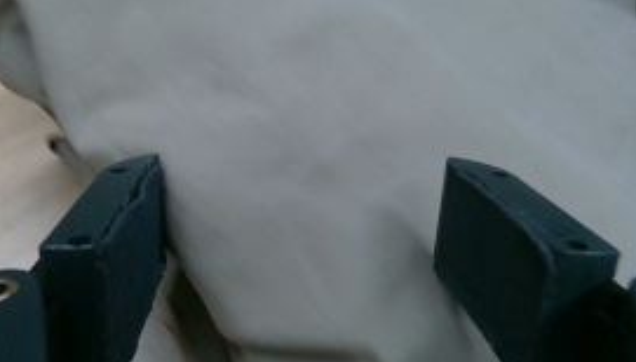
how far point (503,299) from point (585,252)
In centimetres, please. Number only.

1.6

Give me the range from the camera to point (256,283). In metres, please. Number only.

0.098

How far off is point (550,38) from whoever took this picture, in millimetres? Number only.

206

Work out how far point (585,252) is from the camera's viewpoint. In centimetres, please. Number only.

7.2

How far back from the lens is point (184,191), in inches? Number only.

4.2

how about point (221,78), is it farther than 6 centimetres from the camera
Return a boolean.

True

